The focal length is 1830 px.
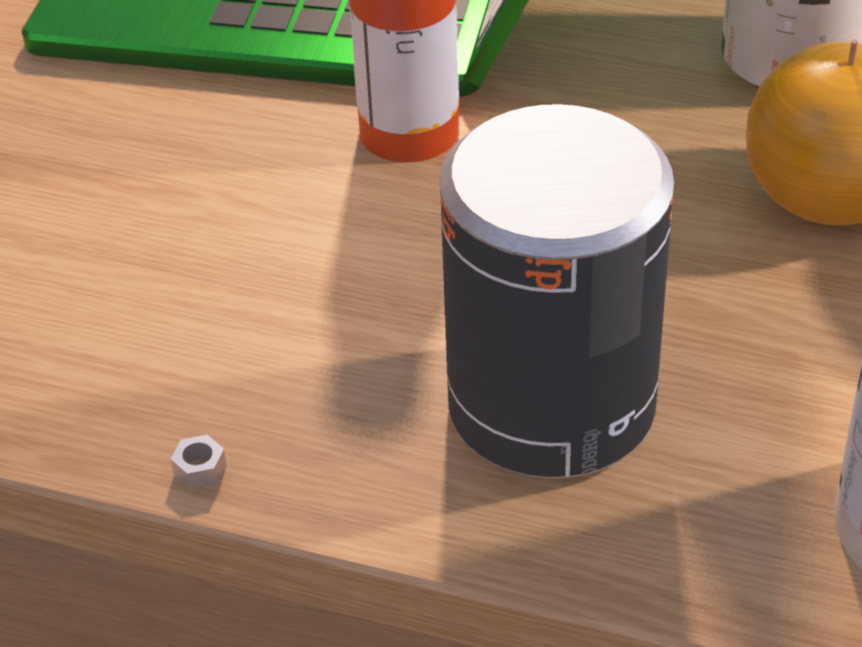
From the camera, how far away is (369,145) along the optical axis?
760 mm

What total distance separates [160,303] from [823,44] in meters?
0.273

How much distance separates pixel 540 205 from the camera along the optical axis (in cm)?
56.6

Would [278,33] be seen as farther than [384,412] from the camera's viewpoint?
Yes

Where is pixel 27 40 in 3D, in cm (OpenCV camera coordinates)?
(-17.9, -12.5, 81.1)

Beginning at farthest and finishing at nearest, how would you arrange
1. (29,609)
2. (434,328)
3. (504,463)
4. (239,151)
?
(29,609), (239,151), (434,328), (504,463)

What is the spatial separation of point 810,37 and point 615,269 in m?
0.234

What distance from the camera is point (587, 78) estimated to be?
79.3 cm

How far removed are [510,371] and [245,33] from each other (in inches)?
10.88

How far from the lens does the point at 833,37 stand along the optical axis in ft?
2.466

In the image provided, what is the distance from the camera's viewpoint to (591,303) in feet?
1.868

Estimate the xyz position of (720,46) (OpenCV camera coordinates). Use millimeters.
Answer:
(128, -122, 806)

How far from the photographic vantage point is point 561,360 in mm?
586

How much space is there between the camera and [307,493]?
630mm

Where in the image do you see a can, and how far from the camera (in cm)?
[554, 287], 56.3 cm

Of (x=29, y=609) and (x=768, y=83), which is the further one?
(x=29, y=609)

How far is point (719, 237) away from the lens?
2.352 ft

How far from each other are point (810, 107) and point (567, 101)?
133 mm
